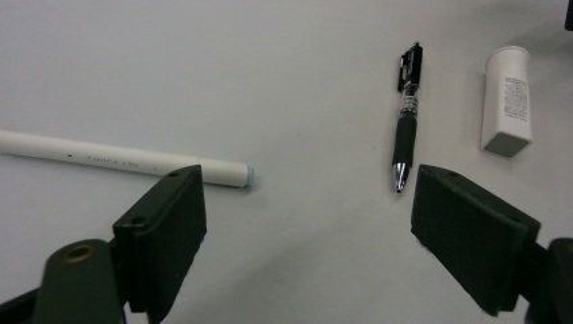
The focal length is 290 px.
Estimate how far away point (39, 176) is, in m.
0.16
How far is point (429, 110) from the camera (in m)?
0.21
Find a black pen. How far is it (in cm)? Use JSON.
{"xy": [407, 124], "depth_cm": 18.1}
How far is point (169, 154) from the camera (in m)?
0.16
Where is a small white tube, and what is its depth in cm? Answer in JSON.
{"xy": [508, 101], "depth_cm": 18.3}
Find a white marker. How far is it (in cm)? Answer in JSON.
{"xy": [127, 161], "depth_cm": 15.6}
